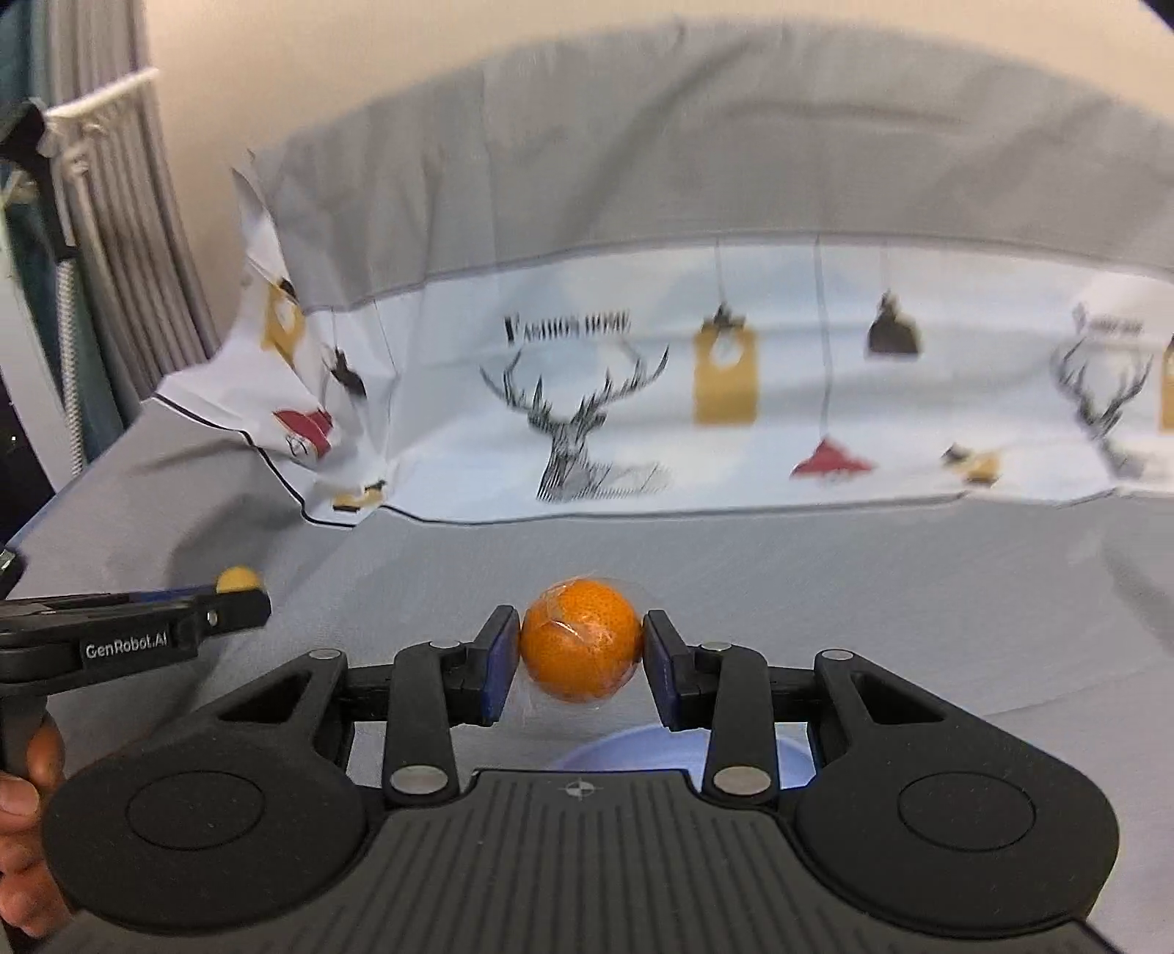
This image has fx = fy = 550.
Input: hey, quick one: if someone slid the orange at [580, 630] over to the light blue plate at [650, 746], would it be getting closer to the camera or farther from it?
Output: Farther
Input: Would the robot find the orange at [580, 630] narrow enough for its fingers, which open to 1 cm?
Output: No
